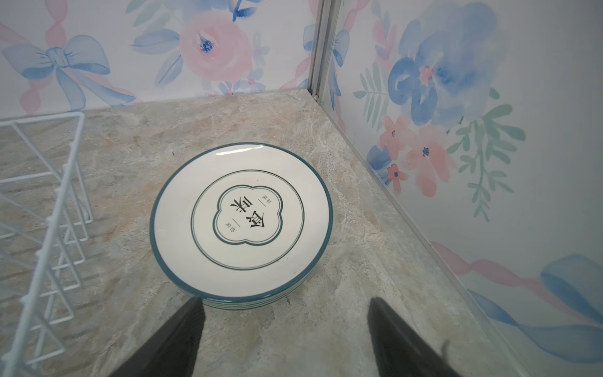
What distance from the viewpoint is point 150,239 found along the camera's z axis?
8.13 inches

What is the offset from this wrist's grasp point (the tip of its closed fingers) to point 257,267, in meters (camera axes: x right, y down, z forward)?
(-0.028, 0.025, 0.120)

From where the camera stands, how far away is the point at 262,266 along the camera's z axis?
215 millimetres

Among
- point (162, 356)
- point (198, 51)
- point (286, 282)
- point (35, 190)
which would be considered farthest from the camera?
point (198, 51)

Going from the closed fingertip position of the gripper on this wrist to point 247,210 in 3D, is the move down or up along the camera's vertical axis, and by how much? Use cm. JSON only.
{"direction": "up", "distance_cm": 2.5}

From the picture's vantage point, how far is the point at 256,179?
288mm

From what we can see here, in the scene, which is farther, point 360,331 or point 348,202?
point 348,202

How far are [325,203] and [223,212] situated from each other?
122mm

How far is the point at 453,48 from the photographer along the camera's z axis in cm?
25.3

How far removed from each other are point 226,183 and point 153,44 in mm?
330

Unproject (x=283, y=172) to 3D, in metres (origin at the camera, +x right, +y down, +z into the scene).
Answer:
(-0.003, -0.021, 0.292)

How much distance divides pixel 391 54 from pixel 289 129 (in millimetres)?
203

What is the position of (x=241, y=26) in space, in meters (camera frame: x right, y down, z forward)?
(-0.090, -0.310, 0.431)

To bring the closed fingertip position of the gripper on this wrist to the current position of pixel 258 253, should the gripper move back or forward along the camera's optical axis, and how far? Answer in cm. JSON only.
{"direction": "forward", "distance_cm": 13.0}

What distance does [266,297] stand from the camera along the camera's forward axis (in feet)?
0.597

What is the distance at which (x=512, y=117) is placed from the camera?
0.214m

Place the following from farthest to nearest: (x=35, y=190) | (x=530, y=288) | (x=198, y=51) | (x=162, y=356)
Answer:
1. (x=198, y=51)
2. (x=35, y=190)
3. (x=530, y=288)
4. (x=162, y=356)

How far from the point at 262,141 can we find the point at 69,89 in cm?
38.7

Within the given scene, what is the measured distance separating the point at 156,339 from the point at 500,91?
1.103 feet

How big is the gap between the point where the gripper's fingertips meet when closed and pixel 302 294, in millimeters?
151

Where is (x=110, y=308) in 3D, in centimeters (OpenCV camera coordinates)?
(-17.5, 11.3, 21.1)

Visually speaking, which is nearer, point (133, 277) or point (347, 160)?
point (133, 277)

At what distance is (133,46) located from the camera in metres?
0.396

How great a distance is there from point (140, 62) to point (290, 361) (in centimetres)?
52.8

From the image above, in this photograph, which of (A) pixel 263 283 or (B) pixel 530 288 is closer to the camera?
(A) pixel 263 283

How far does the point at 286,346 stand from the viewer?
0.203 m

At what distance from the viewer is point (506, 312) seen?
9.82 inches
